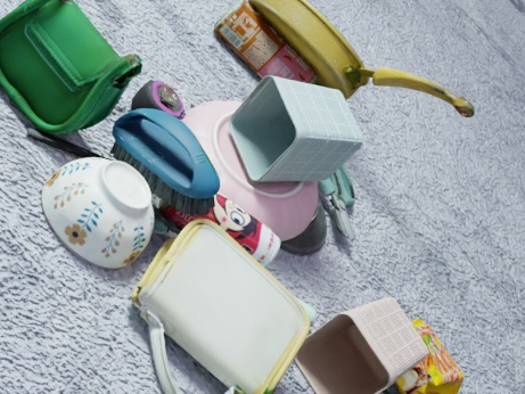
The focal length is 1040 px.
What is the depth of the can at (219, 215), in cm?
109.8
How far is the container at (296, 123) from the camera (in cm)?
115.7
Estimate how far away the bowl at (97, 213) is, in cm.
98.6
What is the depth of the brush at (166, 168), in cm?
102.2
